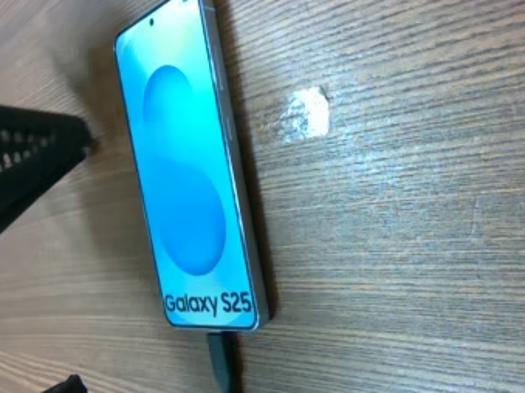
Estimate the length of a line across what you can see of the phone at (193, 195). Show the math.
Real size ≈ 14.5 cm
Edges: (159, 4), (218, 329)
Apparent size = sqrt((218 - 159)^2 + (329 - 4)^2) = 330 px
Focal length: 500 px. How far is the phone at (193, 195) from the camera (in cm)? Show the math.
Distance from the camera = focal length * real size / apparent size = 500 * 14.5 / 330 = 22.0 cm
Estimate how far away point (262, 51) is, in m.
0.198
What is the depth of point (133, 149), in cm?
24.7
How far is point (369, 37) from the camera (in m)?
0.169
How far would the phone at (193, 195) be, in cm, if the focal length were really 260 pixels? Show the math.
Distance from the camera = focal length * real size / apparent size = 260 * 14.5 / 330 = 11.4 cm
